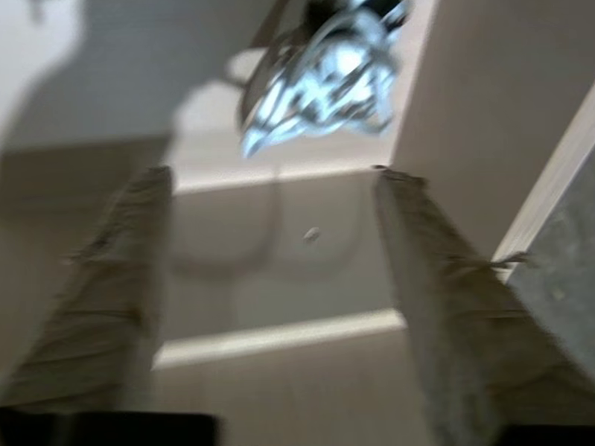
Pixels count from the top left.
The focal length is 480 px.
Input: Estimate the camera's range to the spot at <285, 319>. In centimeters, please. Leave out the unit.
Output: 29.0
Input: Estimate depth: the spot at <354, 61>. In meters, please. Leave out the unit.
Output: 0.231
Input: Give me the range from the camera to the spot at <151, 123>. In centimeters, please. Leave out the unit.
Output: 28.7
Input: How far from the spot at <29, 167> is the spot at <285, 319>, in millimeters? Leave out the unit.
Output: 185
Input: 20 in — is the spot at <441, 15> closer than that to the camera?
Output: Yes.
